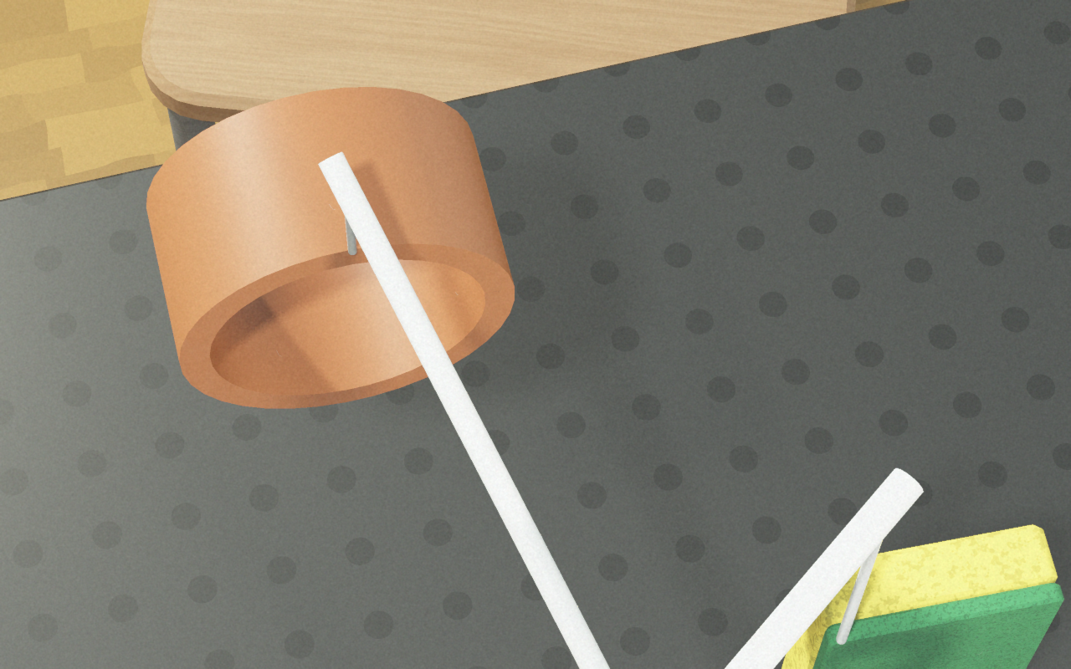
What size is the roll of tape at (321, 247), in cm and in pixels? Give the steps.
True size ≈ 9.1 cm
Endpoints: (162, 285), (492, 208)
Size in pixels = √((492 - 162)² + (285 - 208)²) = 339 px
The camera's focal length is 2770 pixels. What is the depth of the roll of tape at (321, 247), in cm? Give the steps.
Distance = focal length · true size / size in pixels = 2770 · 9.1 / 339 = 74.4 cm
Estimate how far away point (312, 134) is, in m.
0.721
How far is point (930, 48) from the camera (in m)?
1.177
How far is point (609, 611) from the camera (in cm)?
106.5
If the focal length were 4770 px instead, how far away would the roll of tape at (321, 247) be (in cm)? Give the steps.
Distance = focal length · true size / size in pixels = 4770 · 9.1 / 339 = 128.0 cm
